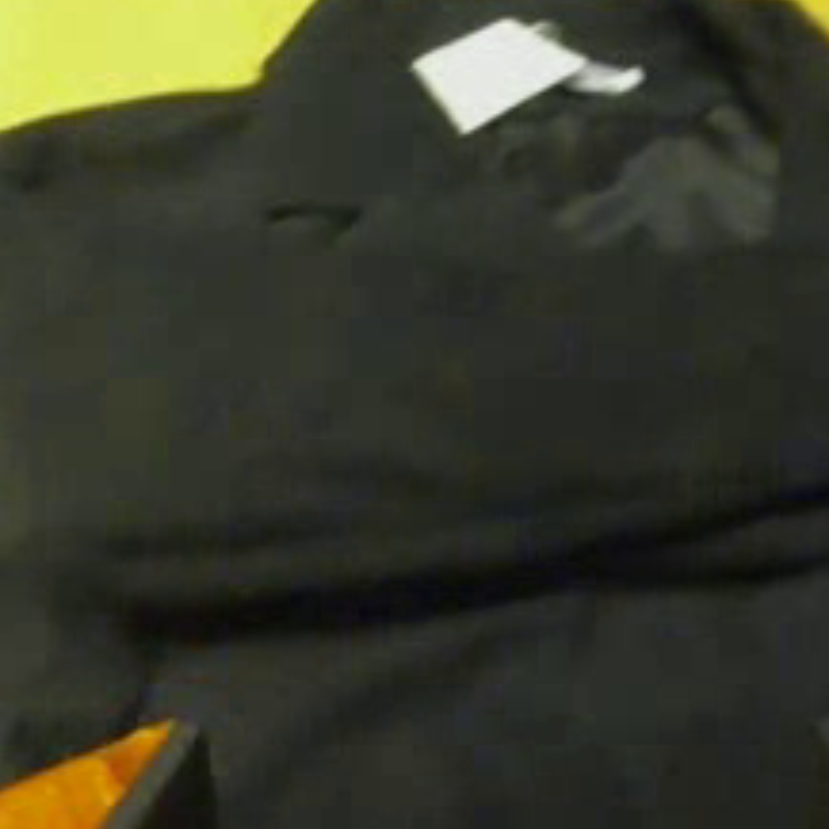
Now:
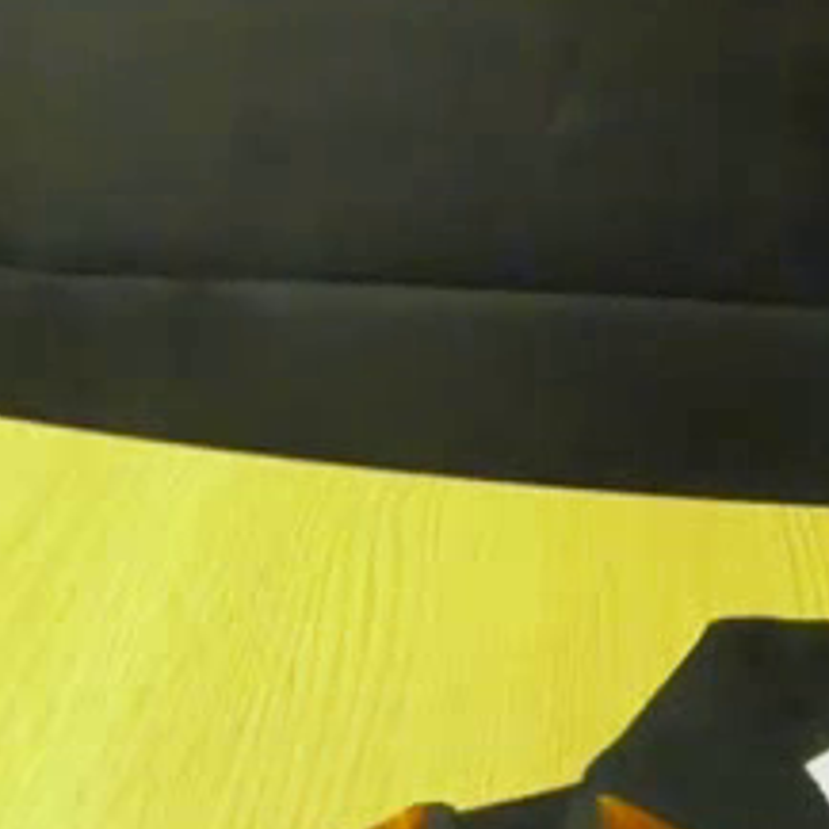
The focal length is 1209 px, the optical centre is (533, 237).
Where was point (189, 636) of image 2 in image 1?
[40, 43]
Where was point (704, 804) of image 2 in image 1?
[349, 72]
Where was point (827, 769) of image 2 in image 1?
[423, 65]
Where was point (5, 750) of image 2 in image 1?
out of view
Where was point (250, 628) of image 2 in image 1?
[77, 34]
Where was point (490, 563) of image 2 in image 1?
out of view
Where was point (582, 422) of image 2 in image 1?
out of view
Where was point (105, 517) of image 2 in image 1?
out of view
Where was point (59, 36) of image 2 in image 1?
out of view
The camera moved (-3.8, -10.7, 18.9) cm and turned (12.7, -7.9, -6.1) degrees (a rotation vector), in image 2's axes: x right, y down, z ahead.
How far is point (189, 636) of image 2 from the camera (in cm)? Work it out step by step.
In image 1: (40, 43)
Lens distortion: too large to triangulate
Estimated depth ≈ 26.1 cm
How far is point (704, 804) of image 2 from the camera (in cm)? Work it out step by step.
In image 1: (349, 72)
Lens distortion: too large to triangulate
Estimated depth ≈ 22.0 cm
